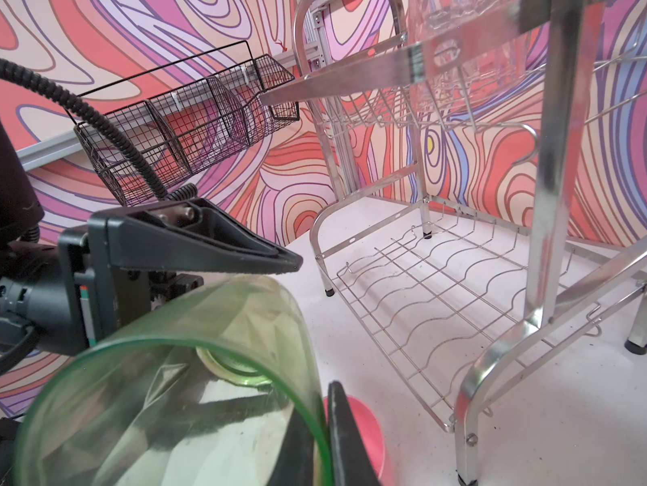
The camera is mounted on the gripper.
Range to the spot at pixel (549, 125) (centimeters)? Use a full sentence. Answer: The camera is separated from the spot at pixel (549, 125) by 12.9 centimeters.
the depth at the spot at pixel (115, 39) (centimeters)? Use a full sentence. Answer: Looking through the camera, the spot at pixel (115, 39) is about 46.5 centimeters away.
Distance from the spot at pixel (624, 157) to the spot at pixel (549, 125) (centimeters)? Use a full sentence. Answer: Measured point to point, the spot at pixel (549, 125) and the spot at pixel (624, 157) are 40.3 centimeters apart.
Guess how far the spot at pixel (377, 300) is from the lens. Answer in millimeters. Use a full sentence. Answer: The camera sees the spot at pixel (377, 300) at a depth of 464 millimeters.
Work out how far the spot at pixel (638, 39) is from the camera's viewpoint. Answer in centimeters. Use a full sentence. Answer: The spot at pixel (638, 39) is at a depth of 32.9 centimeters.
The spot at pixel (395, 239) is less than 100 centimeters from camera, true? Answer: yes
